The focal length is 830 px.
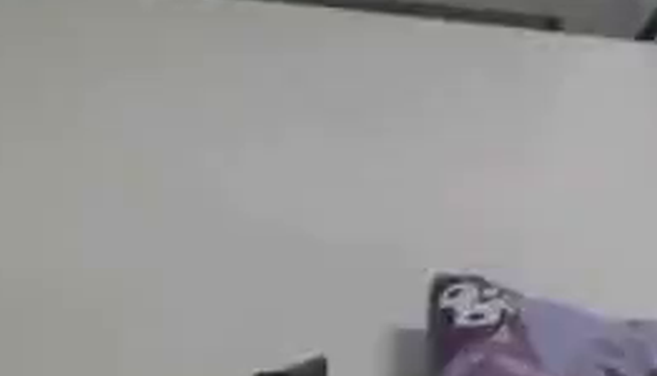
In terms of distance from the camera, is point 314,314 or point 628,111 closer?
point 314,314

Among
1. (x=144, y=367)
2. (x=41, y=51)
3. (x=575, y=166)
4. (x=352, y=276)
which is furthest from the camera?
(x=41, y=51)

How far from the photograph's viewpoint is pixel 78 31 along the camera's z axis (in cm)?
50.1

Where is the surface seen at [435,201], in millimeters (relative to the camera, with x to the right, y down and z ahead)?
(47, 6, 360)

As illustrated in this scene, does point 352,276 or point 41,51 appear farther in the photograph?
point 41,51

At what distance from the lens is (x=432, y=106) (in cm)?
45.5

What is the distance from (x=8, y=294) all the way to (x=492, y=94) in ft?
0.963

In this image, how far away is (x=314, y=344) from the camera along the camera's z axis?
0.270 meters

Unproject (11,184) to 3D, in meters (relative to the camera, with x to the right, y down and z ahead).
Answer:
(-0.122, -0.002, 0.343)

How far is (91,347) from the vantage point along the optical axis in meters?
0.262

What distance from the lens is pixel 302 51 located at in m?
0.512

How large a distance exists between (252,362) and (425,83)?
260 millimetres

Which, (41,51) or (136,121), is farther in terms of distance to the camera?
(41,51)

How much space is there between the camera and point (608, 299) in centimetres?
30.4

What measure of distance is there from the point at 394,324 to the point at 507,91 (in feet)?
0.803

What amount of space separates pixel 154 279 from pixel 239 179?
0.078 m

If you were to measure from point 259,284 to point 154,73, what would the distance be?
197 mm

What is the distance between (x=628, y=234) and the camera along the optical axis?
0.347 metres

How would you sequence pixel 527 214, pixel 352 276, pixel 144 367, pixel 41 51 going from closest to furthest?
pixel 144 367
pixel 352 276
pixel 527 214
pixel 41 51

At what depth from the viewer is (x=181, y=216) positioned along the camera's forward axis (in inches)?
13.04

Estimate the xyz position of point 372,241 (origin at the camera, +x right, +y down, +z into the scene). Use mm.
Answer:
(18, 21, 327)

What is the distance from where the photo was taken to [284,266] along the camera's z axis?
30.7 cm

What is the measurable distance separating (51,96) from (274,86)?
111 mm
